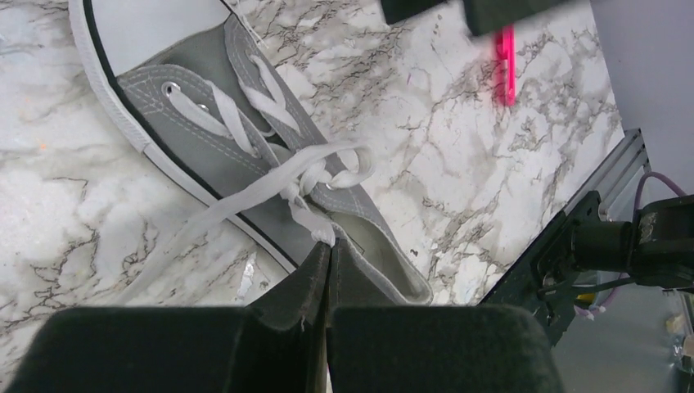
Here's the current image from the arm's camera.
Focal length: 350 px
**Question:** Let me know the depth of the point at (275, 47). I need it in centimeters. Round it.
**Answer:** 25 cm

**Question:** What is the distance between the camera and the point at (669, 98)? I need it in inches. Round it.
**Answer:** 22 in

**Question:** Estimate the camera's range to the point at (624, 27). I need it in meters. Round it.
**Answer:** 0.55 m

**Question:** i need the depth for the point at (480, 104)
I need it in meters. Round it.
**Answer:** 0.38 m

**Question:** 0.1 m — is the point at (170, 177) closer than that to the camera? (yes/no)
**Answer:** no

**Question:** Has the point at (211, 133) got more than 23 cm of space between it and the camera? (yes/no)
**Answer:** no

